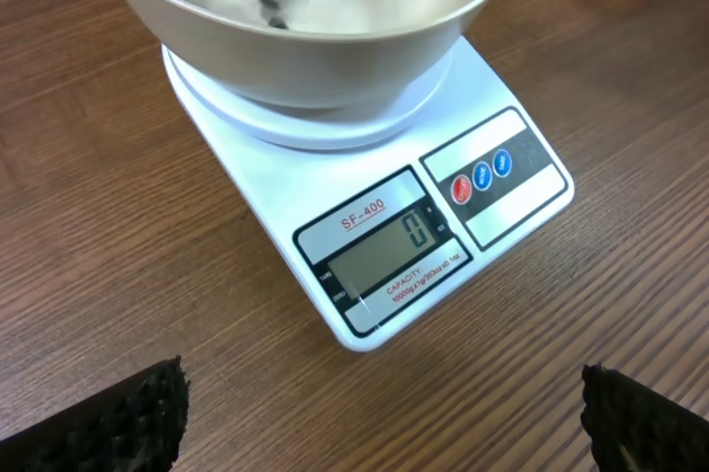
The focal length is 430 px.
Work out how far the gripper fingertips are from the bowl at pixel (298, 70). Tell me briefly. 10.3 cm, roughly.
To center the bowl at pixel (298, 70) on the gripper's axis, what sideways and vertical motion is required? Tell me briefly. Move the gripper 3.1 cm left and 6.0 cm up.
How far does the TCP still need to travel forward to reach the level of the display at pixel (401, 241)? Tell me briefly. It's 10.7 cm.
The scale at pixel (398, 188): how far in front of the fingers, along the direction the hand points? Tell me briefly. Looks like 12.4 cm.
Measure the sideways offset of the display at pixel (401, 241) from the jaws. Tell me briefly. I'd say 0.4 cm right.
